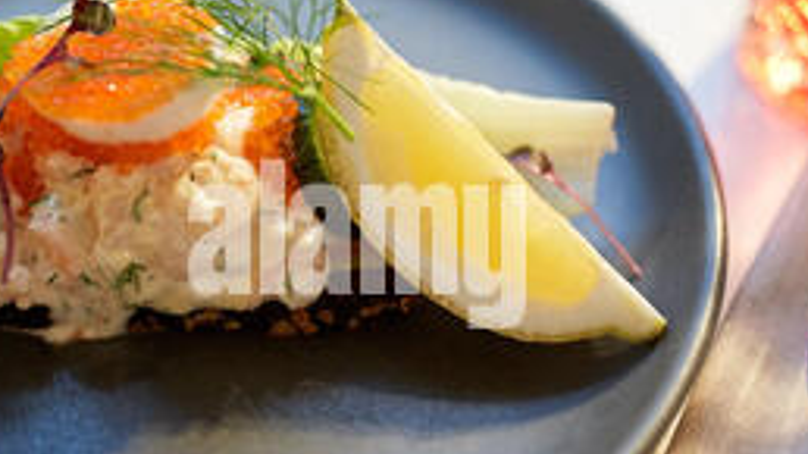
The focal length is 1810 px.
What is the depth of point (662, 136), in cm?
36.0
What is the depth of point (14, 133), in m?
0.347
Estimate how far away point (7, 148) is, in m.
0.349
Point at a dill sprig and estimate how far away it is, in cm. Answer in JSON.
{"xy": [230, 1], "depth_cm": 35.5}
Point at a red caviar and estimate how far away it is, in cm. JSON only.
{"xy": [120, 92], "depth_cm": 34.0}
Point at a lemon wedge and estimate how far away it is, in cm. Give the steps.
Position in the image: (458, 205)
Endpoints: (324, 61), (649, 339)
Apparent size = √((649 - 324)² + (339 - 61)²) = 428 px
Physical size ≈ 8.1 cm
Depth = focal length · physical size / apparent size = 1810 · 8.1 / 428 = 34.3 cm
